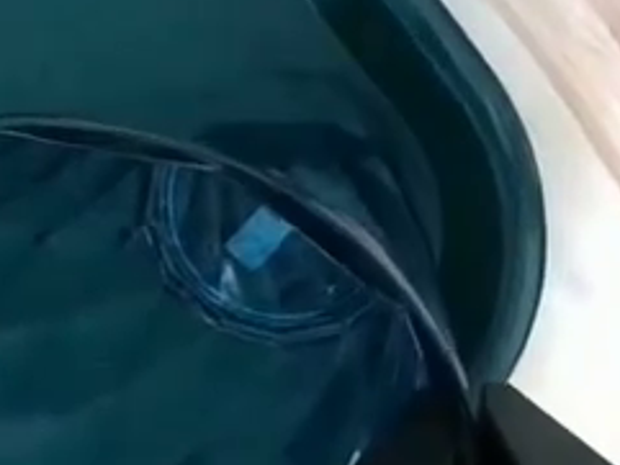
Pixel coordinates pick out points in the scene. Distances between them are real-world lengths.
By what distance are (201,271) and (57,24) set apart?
67 millimetres

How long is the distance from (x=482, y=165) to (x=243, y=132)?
0.059 m

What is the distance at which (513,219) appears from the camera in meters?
0.205

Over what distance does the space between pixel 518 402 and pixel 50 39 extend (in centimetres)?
15.4

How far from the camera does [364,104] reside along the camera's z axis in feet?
0.665

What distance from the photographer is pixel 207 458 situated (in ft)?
0.729

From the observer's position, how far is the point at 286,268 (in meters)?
0.207

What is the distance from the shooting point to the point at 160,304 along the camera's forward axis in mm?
214

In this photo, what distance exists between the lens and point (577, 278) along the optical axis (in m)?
0.210

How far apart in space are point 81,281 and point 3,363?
31 mm

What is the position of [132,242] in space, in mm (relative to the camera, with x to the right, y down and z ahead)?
(-44, 3, 211)

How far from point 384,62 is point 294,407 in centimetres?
9.0

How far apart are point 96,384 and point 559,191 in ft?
0.423

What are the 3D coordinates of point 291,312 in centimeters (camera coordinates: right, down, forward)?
(-0.4, 2.0, 21.0)

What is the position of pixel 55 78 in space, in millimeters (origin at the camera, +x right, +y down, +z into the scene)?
(-61, -37, 207)

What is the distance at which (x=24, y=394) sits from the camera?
0.729 ft

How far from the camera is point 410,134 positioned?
0.203 meters

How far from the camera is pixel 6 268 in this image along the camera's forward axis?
0.704 ft
